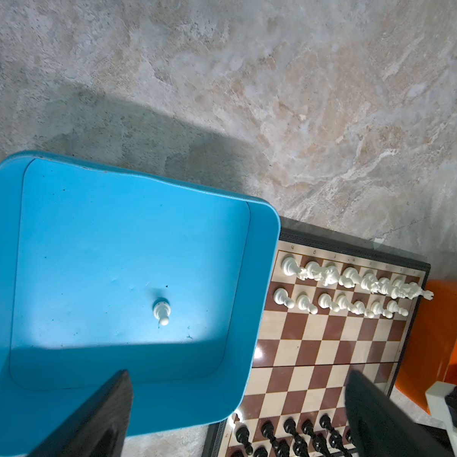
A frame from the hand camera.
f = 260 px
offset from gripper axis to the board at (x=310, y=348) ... Right 8.9 centimeters, then down 16.4 centimeters.
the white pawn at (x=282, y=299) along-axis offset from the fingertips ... 14.6 centimeters.
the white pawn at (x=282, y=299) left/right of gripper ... Right.
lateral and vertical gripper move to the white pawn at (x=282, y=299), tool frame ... Right 4.8 centimeters, then down 8.5 centimeters.
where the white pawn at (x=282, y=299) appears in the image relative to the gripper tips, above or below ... Above.
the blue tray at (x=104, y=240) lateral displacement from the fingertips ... Left 10.7 centimeters.
